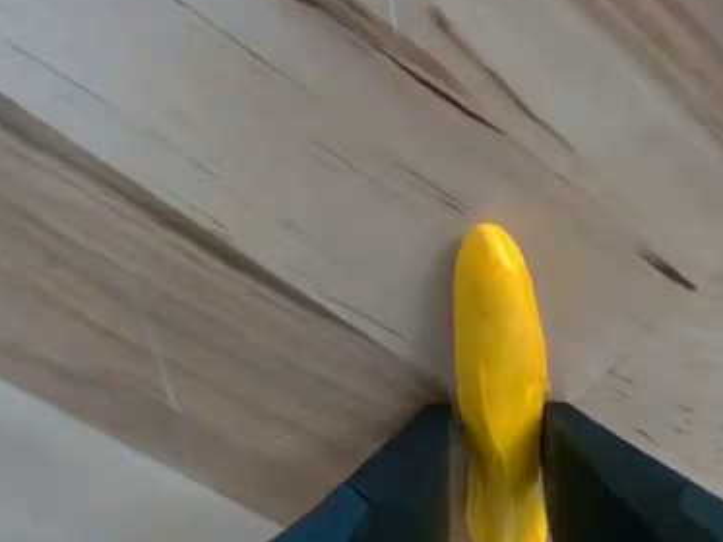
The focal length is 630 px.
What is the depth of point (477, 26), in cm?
8.4
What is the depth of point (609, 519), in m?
0.074
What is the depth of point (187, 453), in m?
0.115
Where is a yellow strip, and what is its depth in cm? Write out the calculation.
Location: (499, 393)
Edge pixels: (458, 413), (543, 408)
Apparent size = sqrt((543 - 458)**2 + (413 - 408)**2) = 85 px
Physical size ~ 1.4 cm
Depth = focal length * physical size / apparent size = 630 * 1.4 / 85 = 10.4 cm
